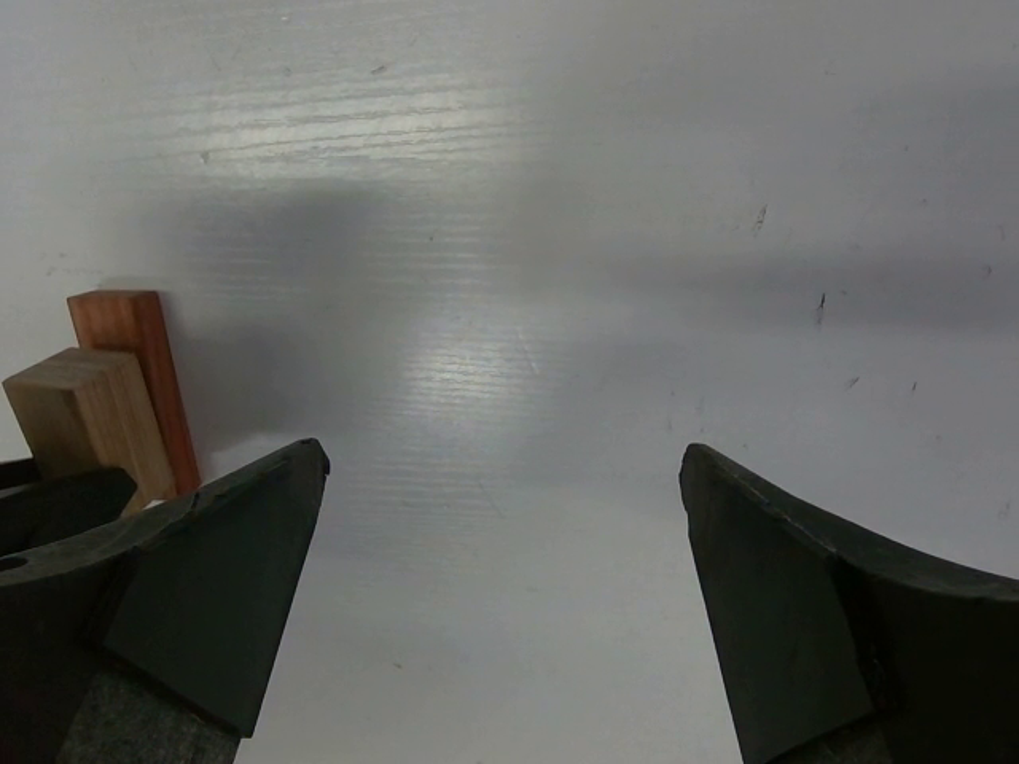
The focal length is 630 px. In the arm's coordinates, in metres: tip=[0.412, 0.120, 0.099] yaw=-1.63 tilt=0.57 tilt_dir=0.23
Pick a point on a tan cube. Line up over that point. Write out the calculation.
Tan cube: at (83, 406)
Where the gripper would land: (552, 353)
Gap right in the image ≈ -0.161 m
Gap up in the image ≈ -0.015 m
Image right, in the arm's axes = (cos(yaw), sin(yaw)) = (cos(-1.63), sin(-1.63)) = (-0.059, -0.998)
Image up, in the arm's axes = (-sin(yaw), cos(yaw)) = (0.998, -0.059)
Move = gap right × image right + gap up × image up = -0.161 × (-0.059, -0.998) + (-0.015) × (0.998, -0.059) = (-0.005, 0.162) m
New position = tip + move = (0.412, 0.120) + (-0.005, 0.162) = (0.407, 0.282) m
Length of the move = √((-0.005)² + 0.162²) = 0.162 m
Lined up already (within 0.02 m)? 0.162 ≥ 0.02, so no
